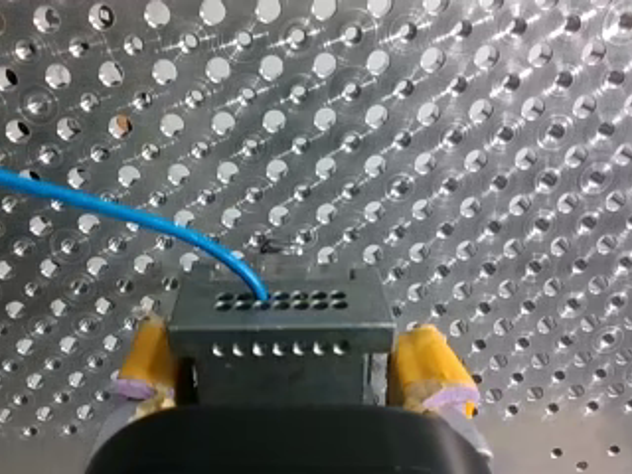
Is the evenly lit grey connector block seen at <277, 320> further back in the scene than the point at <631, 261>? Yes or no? No
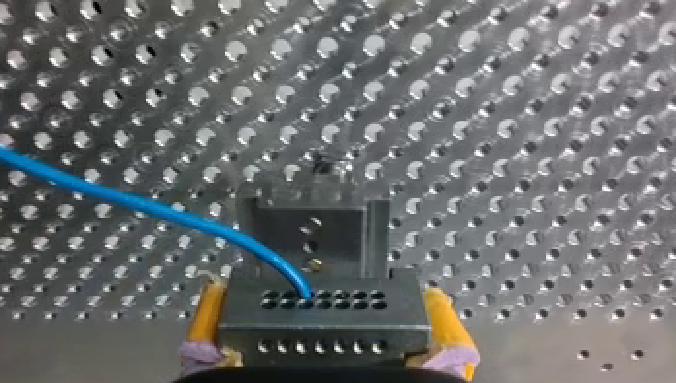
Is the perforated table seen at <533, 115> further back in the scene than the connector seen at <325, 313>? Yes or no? Yes
